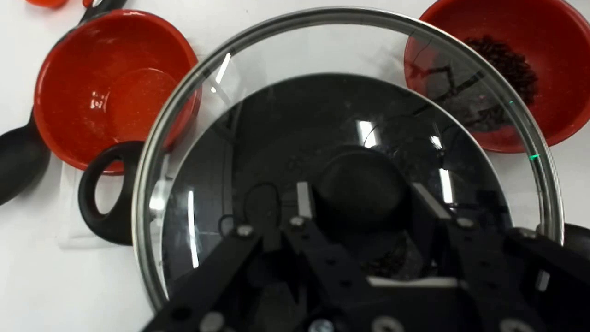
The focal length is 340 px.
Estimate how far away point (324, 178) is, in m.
0.165
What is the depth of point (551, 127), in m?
0.299
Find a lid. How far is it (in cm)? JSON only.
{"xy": [351, 98], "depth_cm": 22.5}
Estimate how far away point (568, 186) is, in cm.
32.3
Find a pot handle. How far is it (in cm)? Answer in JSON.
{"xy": [109, 225], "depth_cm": 26.1}
